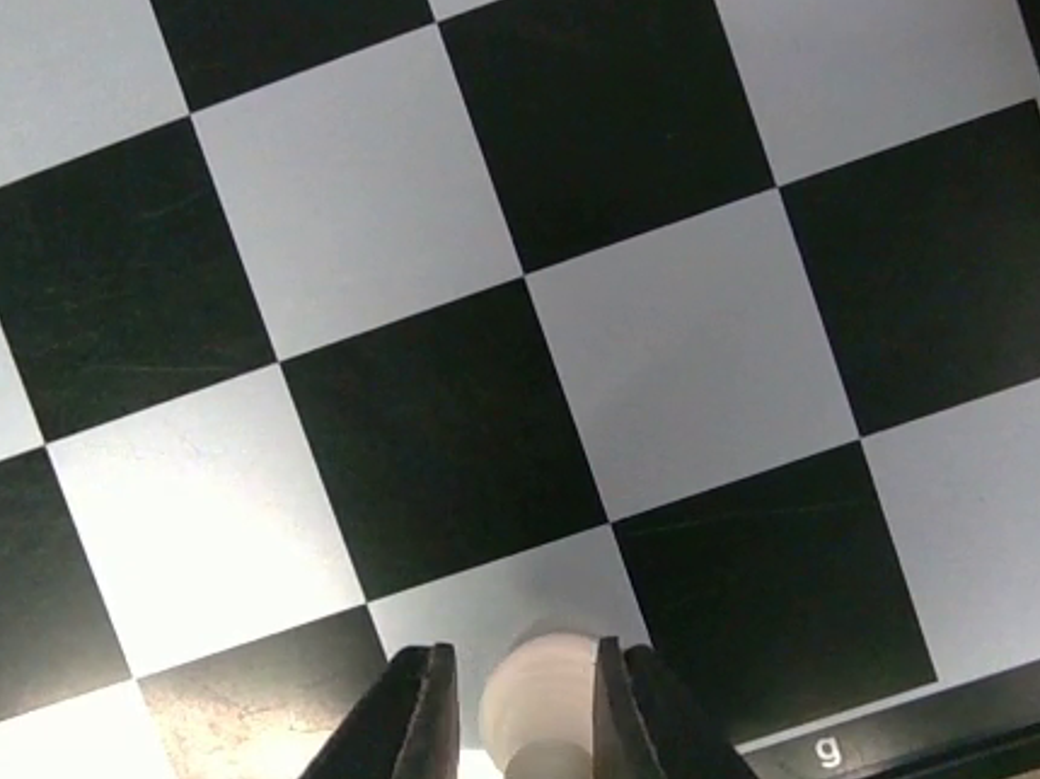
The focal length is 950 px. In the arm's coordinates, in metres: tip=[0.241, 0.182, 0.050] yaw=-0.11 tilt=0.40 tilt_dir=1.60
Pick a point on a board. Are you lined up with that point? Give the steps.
Board: at (332, 223)
Where the gripper would land: (531, 649)
Gap right in the image: about -0.024 m
Gap up in the image: about 0.050 m
Image right, in the arm's axes = (cos(yaw), sin(yaw)) = (cos(-0.11), sin(-0.11)) = (0.994, -0.110)
Image up, in the arm's axes = (-sin(yaw), cos(yaw)) = (0.110, 0.994)
Move = gap right * image right + gap up * image up = -0.024 * (0.994, -0.110) + 0.050 * (0.110, 0.994) = (-0.018, 0.052) m
Target = tip + move = (0.241, 0.182) + (-0.018, 0.052) = (0.223, 0.234) m
Distance to move = sqrt((-0.018)^2 + 0.052^2) = 0.055 m
Lined up (within 0.02 m)? 0.055 >= 0.02, so no
